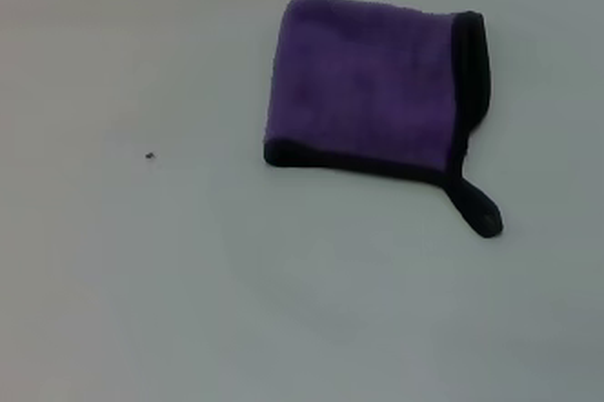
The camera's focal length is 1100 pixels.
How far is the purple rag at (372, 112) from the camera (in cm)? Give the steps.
Physical size ≈ 11.4 cm
Opposite edges: (271, 101), (477, 124)
Size in the image = √((477 − 271)² + (124 − 101)²) = 207 px
Distance = focal length × physical size ÷ size in the image = 1100 × 11.4 ÷ 207 = 60.6 cm
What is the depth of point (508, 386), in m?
0.526
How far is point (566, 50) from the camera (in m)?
0.648
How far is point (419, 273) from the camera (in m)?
0.561
